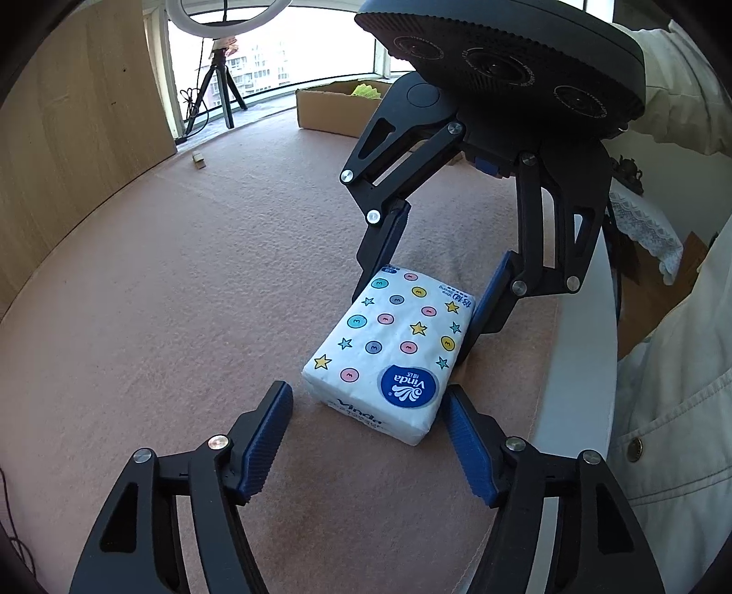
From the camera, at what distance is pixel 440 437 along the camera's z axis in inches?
4.62

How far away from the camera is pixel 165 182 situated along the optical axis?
26.9 centimetres

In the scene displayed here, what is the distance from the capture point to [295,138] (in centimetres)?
32.9

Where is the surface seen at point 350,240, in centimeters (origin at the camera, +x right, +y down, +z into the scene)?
(-1.2, -5.0, 19.3)

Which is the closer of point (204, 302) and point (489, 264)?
point (204, 302)

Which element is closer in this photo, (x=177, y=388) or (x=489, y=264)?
(x=177, y=388)

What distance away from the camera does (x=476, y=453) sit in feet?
0.242

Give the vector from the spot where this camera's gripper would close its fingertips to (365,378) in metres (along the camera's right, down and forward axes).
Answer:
(-0.001, -0.009, -0.025)

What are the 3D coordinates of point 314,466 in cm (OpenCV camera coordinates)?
(-2.3, 6.7, 10.8)

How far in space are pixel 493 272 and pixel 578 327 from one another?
76mm

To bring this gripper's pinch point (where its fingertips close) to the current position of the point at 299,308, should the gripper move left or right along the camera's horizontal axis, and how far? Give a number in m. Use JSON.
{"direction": "left", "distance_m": 0.038}

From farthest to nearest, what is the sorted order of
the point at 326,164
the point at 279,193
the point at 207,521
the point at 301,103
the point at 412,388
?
the point at 301,103, the point at 326,164, the point at 279,193, the point at 412,388, the point at 207,521

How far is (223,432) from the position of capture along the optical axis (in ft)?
0.369

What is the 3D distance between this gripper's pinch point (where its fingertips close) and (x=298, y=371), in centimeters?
3.4

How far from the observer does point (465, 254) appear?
0.624 feet

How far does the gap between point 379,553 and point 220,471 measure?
0.076m

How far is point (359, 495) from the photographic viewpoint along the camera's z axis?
101 mm

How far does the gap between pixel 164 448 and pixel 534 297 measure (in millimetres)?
243

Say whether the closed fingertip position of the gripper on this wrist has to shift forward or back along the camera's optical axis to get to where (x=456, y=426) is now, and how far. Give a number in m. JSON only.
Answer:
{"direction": "back", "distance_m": 0.035}

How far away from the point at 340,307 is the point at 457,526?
0.420ft

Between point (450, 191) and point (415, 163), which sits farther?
point (450, 191)

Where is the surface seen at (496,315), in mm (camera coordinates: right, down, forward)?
(61, 2, 123)

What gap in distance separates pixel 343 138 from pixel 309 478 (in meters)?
0.374

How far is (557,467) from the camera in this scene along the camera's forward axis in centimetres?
6.1

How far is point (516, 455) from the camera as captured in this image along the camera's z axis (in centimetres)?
6.6

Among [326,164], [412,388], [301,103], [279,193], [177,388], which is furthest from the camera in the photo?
[301,103]

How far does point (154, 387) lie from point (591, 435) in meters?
0.251
